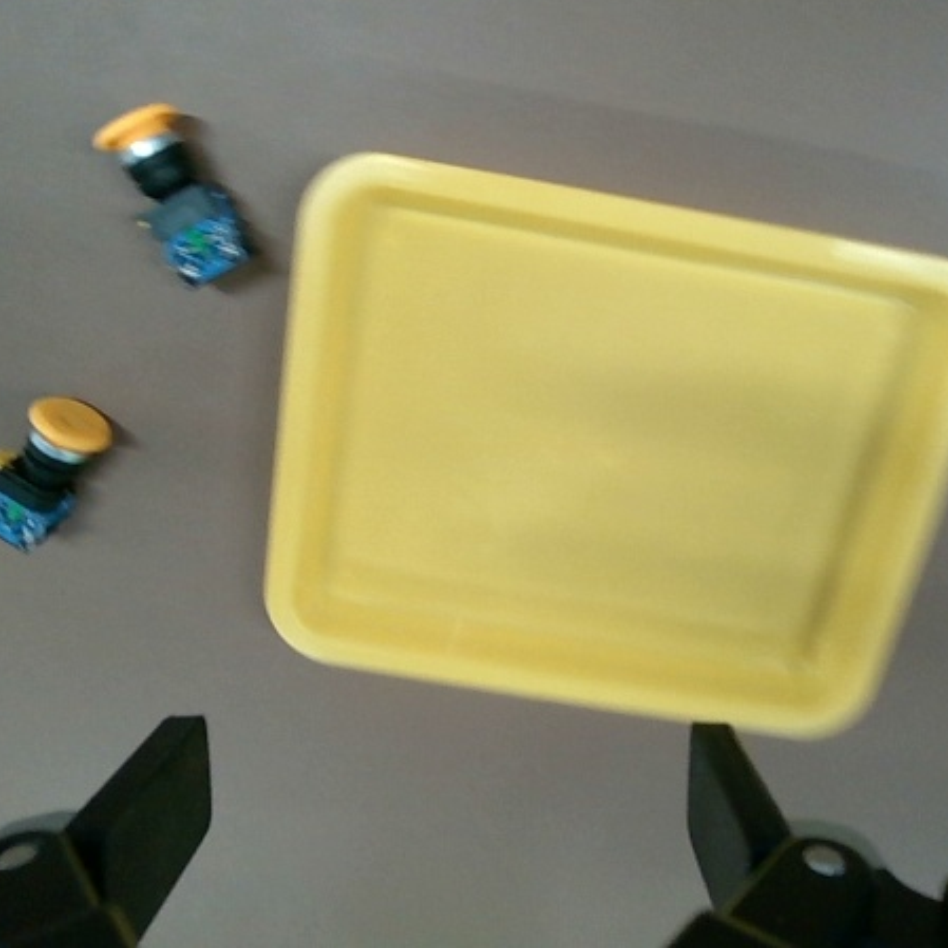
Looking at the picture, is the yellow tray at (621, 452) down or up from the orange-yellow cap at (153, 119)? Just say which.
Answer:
Down.
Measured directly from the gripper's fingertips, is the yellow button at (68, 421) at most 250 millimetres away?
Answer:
Nope.
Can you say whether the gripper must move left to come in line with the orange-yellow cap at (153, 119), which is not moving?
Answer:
Yep.
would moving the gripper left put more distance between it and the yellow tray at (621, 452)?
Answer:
Yep.
